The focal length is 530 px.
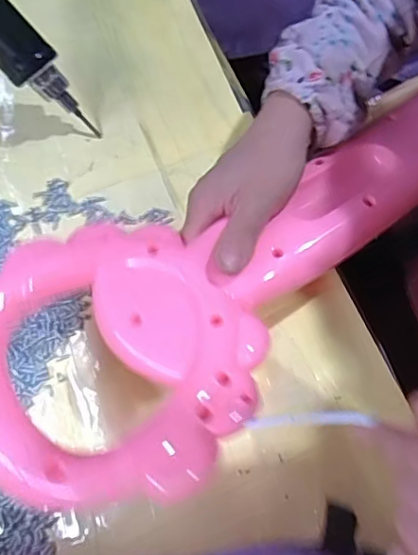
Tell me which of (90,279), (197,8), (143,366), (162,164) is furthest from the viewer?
(197,8)

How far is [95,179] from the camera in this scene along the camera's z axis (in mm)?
468

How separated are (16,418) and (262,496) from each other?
0.158m

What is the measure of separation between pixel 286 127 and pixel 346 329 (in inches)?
5.85

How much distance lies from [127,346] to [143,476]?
0.076 meters

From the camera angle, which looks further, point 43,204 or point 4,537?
point 43,204

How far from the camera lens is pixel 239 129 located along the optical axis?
464 mm

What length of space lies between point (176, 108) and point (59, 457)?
0.320 metres

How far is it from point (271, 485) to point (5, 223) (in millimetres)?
299

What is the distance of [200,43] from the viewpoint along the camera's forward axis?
0.506 meters

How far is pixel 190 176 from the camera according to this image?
1.497 ft

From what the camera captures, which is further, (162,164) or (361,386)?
(162,164)

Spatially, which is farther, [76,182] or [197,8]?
[197,8]

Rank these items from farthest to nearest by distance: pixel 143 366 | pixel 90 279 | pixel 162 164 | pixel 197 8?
pixel 197 8
pixel 162 164
pixel 90 279
pixel 143 366

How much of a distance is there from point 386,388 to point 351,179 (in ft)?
0.490

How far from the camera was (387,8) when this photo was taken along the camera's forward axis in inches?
14.13

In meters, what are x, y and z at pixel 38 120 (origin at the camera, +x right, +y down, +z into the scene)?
(-0.149, -0.143, 0.506)

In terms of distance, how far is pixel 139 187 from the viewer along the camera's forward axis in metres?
0.458

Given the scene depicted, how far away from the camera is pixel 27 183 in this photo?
478 millimetres

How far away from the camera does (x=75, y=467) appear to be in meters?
0.280

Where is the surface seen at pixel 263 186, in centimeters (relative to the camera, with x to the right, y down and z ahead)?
(3.6, -5.9, 34.1)

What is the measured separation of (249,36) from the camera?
2.350ft

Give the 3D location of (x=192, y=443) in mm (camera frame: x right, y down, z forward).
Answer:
(-7, 84, 283)
